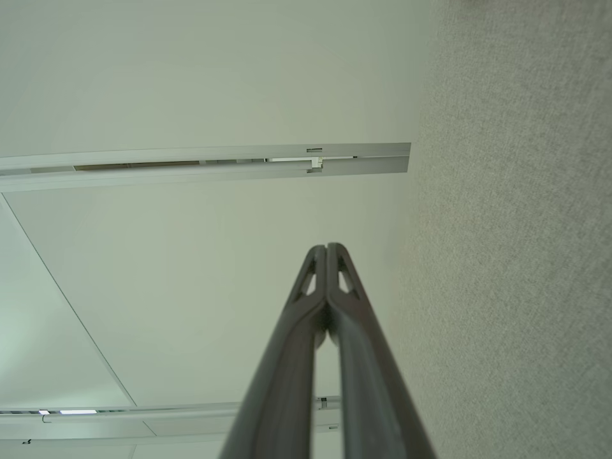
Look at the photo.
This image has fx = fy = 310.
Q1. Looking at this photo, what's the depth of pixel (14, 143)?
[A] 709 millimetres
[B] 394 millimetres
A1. A

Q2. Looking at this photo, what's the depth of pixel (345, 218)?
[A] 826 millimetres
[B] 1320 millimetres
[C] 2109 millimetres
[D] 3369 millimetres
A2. A

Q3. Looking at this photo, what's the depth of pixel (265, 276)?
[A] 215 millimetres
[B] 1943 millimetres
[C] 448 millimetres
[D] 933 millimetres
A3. D

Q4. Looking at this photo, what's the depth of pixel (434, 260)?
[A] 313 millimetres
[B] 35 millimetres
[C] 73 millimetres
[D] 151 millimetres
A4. A

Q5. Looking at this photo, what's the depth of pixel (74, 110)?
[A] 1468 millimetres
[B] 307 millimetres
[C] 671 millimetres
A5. C

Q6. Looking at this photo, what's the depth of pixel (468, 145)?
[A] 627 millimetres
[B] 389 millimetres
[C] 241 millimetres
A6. C

